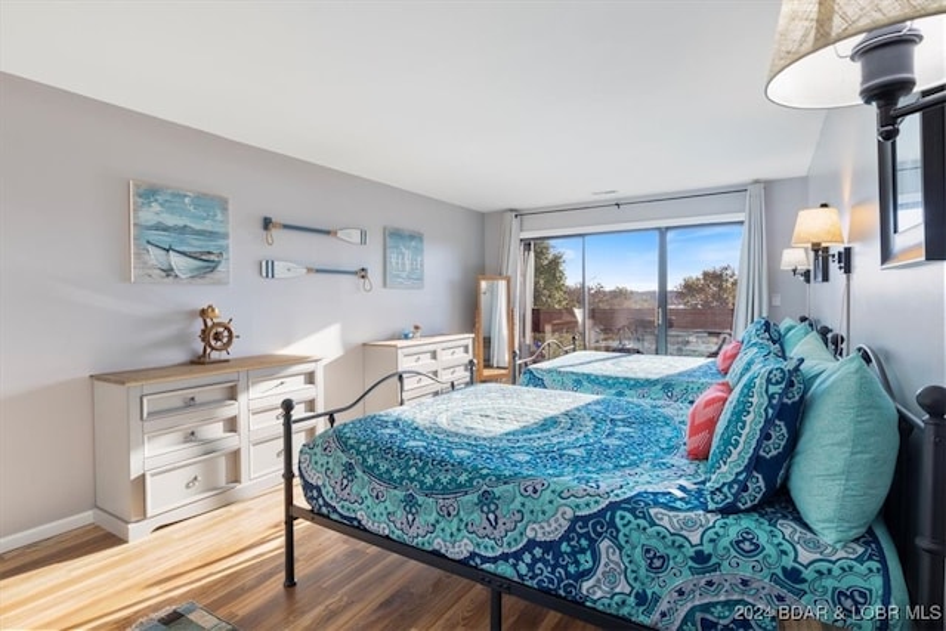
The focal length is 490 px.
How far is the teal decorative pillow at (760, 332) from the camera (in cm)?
317.6
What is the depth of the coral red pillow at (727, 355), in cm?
361.9
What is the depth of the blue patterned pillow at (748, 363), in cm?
239.8
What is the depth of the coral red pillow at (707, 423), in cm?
184.9
